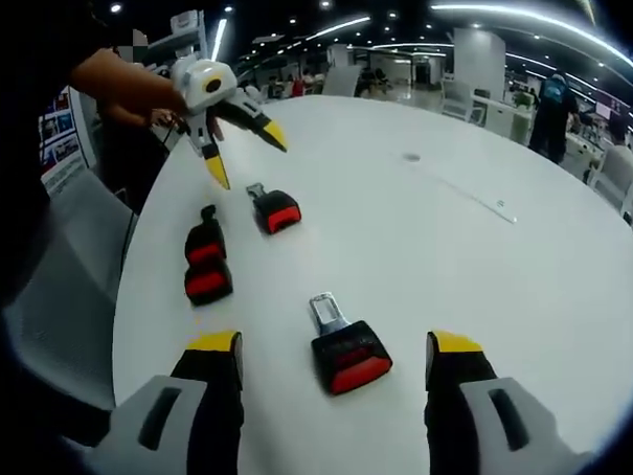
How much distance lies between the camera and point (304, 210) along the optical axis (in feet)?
1.055

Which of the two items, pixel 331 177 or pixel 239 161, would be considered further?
pixel 239 161

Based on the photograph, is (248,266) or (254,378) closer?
(254,378)

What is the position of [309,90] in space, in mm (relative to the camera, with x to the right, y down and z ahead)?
(-195, -3255, 4144)

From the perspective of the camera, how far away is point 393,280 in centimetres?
21.0

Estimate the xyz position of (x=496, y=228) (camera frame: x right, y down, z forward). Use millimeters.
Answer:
(257, -14, 242)

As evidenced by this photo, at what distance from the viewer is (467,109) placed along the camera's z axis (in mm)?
1952

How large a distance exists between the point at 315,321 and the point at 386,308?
66 millimetres

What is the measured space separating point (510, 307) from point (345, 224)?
0.225 metres

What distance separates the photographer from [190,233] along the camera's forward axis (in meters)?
0.264

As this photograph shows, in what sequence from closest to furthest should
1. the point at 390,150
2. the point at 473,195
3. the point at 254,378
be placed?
1. the point at 254,378
2. the point at 473,195
3. the point at 390,150

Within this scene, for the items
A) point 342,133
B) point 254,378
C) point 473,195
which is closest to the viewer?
point 254,378

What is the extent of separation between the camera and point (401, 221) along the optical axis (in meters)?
0.279

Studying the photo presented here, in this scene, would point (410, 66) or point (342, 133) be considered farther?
point (410, 66)

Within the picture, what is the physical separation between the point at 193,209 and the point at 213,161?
161mm

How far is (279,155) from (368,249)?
1.260 ft

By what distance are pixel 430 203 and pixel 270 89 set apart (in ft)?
16.339

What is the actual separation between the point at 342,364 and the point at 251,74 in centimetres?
586.9

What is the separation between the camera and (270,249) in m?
0.268

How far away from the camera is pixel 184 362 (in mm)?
70

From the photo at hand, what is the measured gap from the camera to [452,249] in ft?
0.750

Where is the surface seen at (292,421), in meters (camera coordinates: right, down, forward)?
(-0.020, 0.136, 0.122)

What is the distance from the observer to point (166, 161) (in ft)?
2.471
